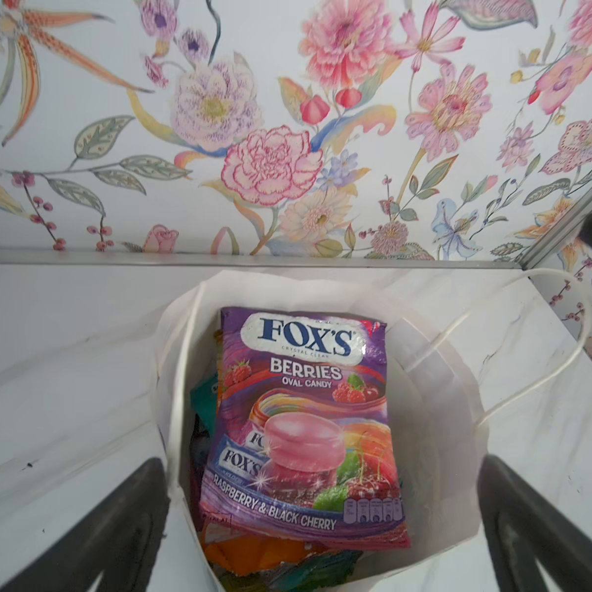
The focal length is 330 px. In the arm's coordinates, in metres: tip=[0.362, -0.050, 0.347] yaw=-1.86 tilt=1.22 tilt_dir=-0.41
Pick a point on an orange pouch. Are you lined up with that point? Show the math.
Orange pouch: pixel (250, 554)
Going straight down, the gripper lands at: (244, 551)
Offset right in the picture ≈ 0.003 m
Offset up in the picture ≈ -0.001 m
Picture right, in the arm's axes = (cos(yaw), sin(yaw)) = (cos(-1.86), sin(-1.86)) = (-0.285, -0.958)
Picture up, in the arm's axes = (-sin(yaw), cos(yaw)) = (0.958, -0.285)
Move = offset right × picture right + offset up × picture up = 0.003 × (-0.285, -0.958) + (-0.001) × (0.958, -0.285) = (-0.002, -0.003) m
New position = tip + move = (0.362, -0.050) + (-0.002, -0.003) = (0.360, -0.053) m
Length of the move = √((-0.002)² + (-0.003)²) = 0.004 m
Lined up (within 0.02 m)? 0.004 < 0.02, so yes
